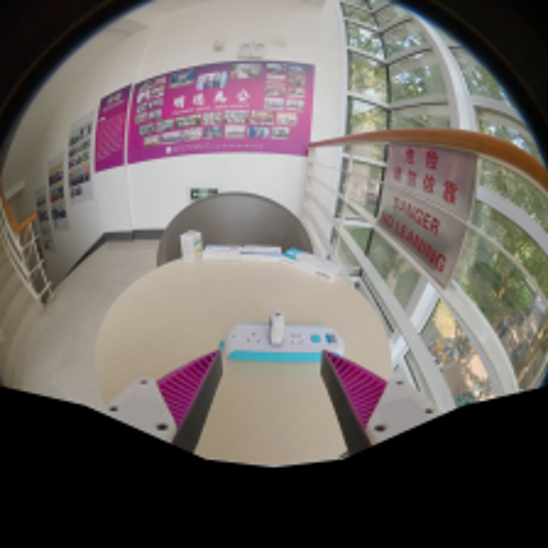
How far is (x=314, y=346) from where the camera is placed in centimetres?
31.8

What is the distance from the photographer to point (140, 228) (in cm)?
244.5

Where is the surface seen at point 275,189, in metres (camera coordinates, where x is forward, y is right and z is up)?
(2.232, 0.010, 0.918)

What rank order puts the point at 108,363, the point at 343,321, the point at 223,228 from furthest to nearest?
the point at 223,228 → the point at 343,321 → the point at 108,363

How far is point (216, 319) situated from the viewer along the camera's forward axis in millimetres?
391

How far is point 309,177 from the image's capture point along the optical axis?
6.538ft

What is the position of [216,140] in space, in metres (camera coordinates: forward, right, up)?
(1.906, -0.616, 1.414)

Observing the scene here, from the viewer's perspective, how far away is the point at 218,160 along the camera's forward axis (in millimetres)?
2034

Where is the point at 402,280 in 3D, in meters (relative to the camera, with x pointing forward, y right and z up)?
(1.993, 1.366, -0.074)

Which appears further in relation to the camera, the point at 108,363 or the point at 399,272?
the point at 399,272

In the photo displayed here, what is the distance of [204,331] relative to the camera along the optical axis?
360 mm

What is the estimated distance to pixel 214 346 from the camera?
33.6 cm

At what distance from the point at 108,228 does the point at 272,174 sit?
245.5cm

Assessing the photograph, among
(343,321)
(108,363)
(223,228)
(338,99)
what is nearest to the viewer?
(108,363)

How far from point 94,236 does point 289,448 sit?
3.676 meters

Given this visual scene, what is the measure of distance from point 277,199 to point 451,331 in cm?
216.6

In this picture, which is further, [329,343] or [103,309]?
[103,309]

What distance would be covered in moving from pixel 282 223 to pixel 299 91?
1690 mm

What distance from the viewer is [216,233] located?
3.803 ft

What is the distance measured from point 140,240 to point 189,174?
1212 mm

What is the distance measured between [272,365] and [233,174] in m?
2.235

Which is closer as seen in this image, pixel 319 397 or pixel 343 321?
pixel 319 397

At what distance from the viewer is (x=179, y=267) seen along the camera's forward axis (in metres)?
0.538
